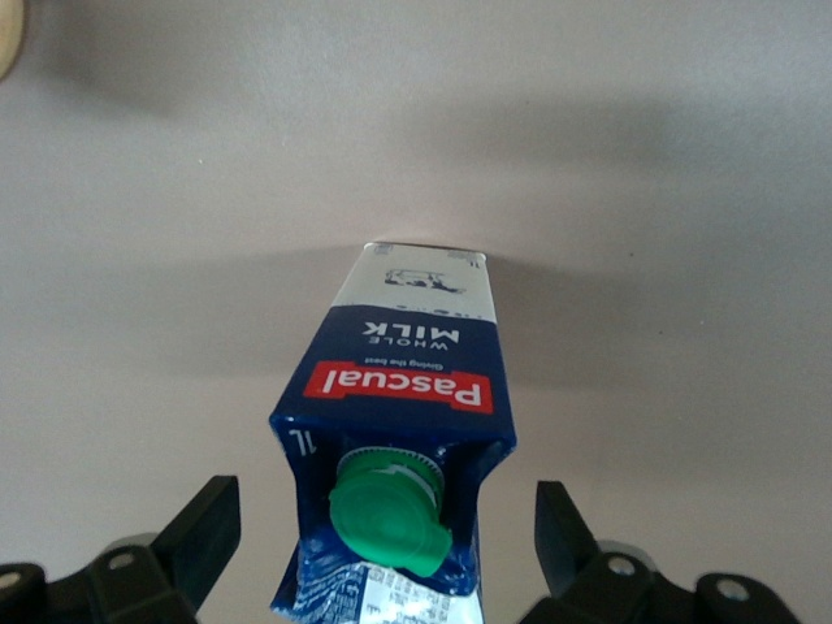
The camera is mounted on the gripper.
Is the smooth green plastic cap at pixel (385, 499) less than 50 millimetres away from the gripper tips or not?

yep

